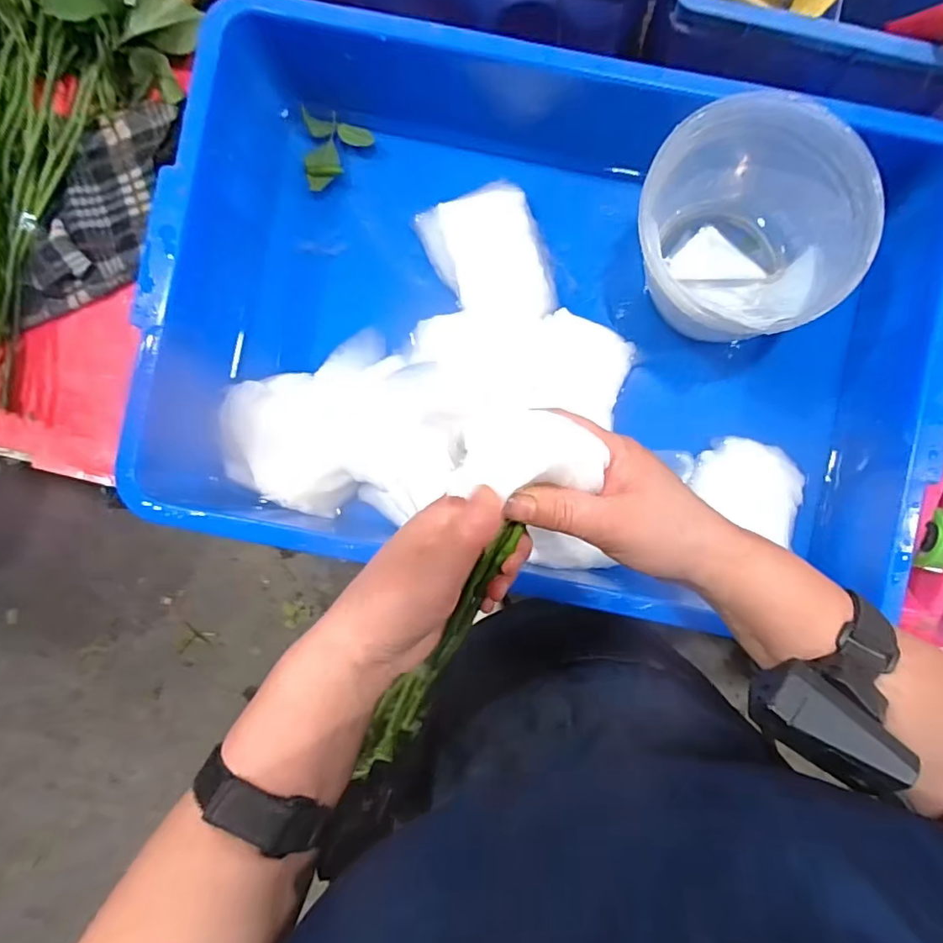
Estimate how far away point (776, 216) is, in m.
0.366
